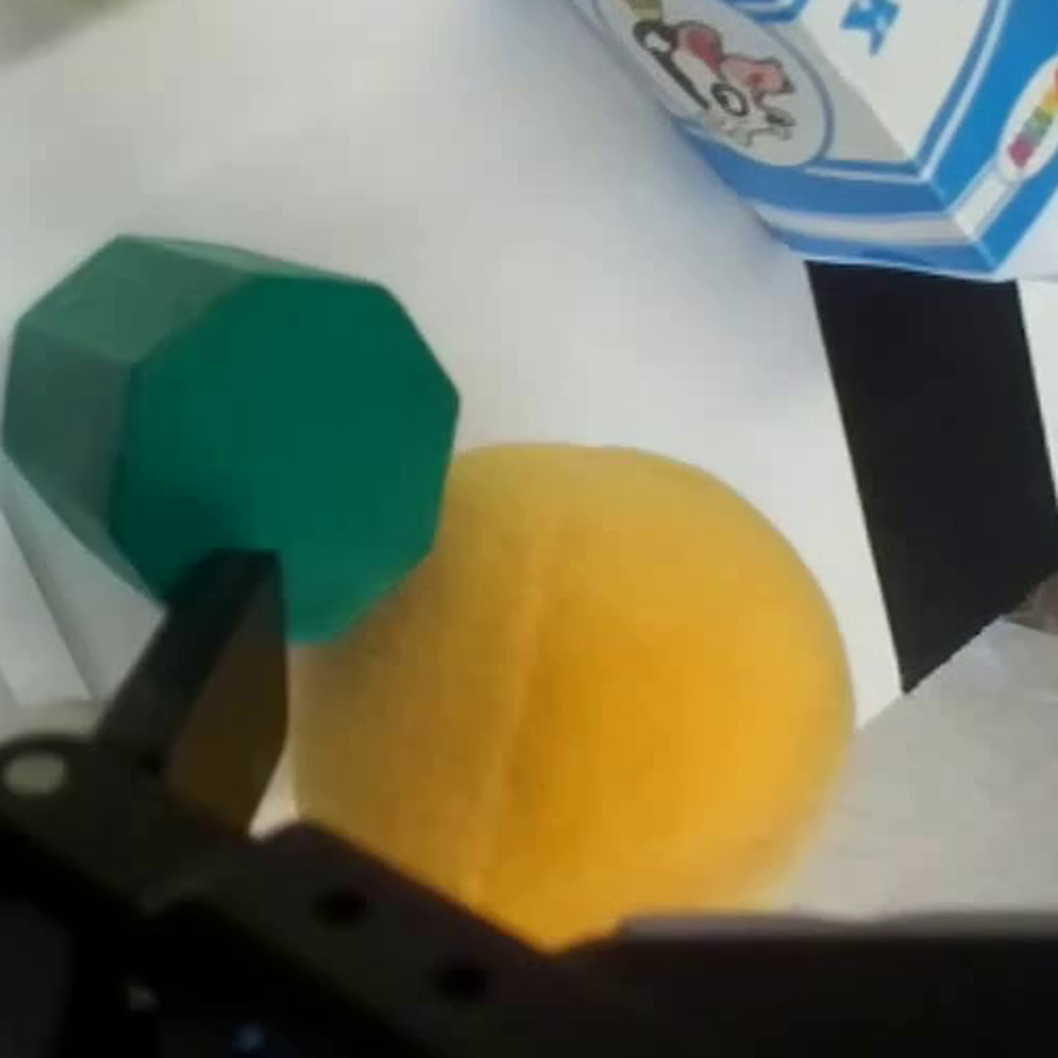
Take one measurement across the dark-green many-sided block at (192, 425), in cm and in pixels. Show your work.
Physical size ≈ 5.0 cm
Edges: (10, 381), (442, 487)
Size in the image = √((442 − 10)² + (487 − 381)²) = 445 px
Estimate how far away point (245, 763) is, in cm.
12.9
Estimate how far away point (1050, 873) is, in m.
1.822
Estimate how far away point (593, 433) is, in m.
0.230
